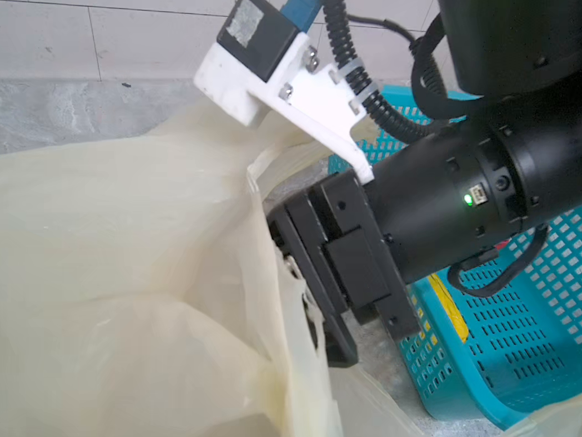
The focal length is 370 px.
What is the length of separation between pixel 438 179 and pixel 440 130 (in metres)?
0.02

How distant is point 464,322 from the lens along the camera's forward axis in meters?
0.38

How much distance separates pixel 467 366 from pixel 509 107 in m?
0.17

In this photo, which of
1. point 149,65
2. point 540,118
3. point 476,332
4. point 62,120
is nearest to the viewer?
point 540,118

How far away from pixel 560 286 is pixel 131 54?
0.62 meters

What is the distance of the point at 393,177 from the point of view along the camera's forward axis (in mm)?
155

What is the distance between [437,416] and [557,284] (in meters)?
0.24

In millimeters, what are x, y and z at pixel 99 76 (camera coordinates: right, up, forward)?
(-262, 181, 545)

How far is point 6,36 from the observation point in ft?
1.59

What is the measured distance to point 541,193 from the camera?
140 millimetres

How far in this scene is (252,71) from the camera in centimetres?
16.1

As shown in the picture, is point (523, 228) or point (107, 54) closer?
point (523, 228)

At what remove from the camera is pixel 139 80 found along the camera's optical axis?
0.56m

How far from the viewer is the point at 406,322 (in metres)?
0.15

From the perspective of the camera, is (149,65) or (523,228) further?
(149,65)

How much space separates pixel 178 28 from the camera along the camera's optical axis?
0.55m

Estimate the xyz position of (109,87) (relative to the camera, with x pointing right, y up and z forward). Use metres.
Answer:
(-0.242, 0.162, 0.530)

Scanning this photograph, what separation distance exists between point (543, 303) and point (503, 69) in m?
0.41

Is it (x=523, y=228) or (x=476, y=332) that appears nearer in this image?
(x=523, y=228)

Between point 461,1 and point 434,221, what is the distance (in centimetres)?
7.4

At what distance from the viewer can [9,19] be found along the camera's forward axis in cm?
47.7

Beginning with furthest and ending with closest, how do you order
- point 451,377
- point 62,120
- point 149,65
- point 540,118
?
point 149,65 > point 62,120 > point 451,377 > point 540,118

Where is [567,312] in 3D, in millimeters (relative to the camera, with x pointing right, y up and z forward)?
(324, -104, 408)
